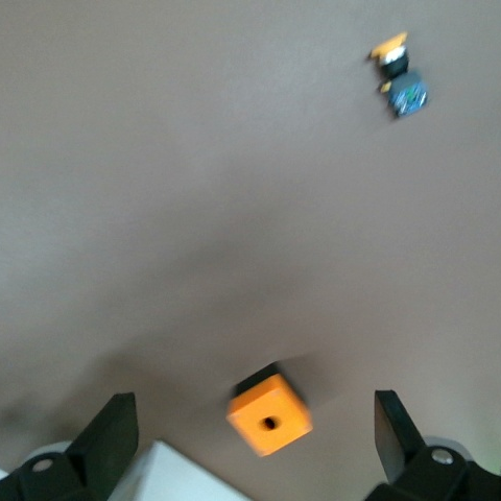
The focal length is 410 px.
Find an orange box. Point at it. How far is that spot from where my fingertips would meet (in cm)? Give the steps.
Where the fingertips would meet: pixel (255, 399), depth ~ 16.4 cm
Orange box: pixel (269, 414), depth ~ 50.2 cm
Ahead = object depth - fingertip depth = 50.2 - 16.4 = 33.8 cm
Right of the fingertips ~ -0.5 cm
Down from the fingertips ~ 14.3 cm
Straight-line distance = sqrt(ahead**2 + right**2 + down**2) = sqrt(33.8**2 + (-0.5)**2 + 14.3**2) = 36.7 cm
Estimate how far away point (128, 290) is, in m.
0.518
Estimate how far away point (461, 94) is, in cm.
45.7
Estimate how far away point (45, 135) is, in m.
0.460
